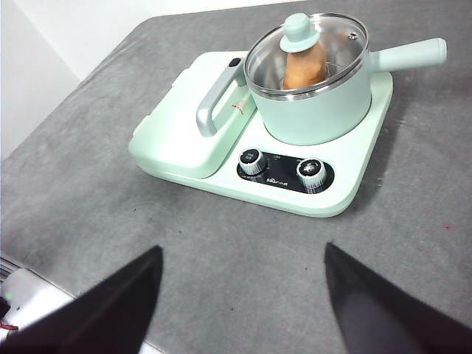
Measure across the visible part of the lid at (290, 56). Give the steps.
Physical size ≈ 15.2 cm
Edge pixels: (246, 58), (364, 55)
Size in the image = √((364 − 246)² + (58 − 55)²) = 118 px
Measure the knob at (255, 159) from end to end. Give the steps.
Physical size ≈ 3.2 cm
Edge pixels: (241, 167), (263, 156)
Size in the image = √((263 − 241)² + (167 − 156)²) = 25 px
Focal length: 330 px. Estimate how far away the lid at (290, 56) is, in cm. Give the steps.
Depth = focal length × physical size / size in the image = 330 × 15.2 / 118 = 42.5 cm
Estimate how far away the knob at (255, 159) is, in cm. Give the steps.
Depth = focal length × physical size / size in the image = 330 × 3.2 / 25 = 42.2 cm
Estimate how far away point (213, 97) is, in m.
0.46
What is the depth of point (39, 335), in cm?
7.0
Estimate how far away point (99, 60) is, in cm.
140.3
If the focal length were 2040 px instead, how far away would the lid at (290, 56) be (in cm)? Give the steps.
Depth = focal length × physical size / size in the image = 2040 × 15.2 / 118 = 262.8 cm
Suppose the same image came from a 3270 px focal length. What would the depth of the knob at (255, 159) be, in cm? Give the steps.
Depth = focal length × physical size / size in the image = 3270 × 3.2 / 25 = 418.6 cm
